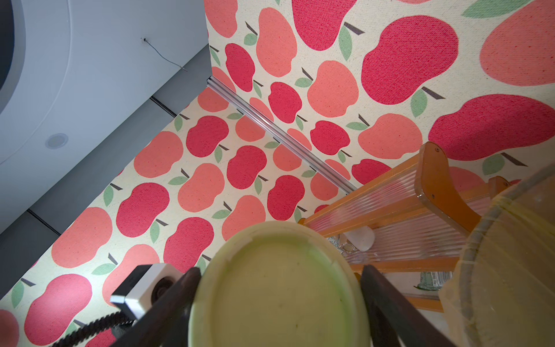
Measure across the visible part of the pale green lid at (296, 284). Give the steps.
Real size ≈ 6.9 cm
Edge pixels: (199, 284), (358, 284)
Apparent size = 358 − 199 = 159 px
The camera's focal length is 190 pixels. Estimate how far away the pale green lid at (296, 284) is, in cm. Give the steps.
Distance = focal length × real size / apparent size = 190 × 6.9 / 159 = 8.2 cm
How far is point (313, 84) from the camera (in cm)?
57.3
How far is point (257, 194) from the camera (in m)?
0.799
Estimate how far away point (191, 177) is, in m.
0.763
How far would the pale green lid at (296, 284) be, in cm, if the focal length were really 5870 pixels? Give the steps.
Distance = focal length × real size / apparent size = 5870 × 6.9 / 159 = 254.7 cm
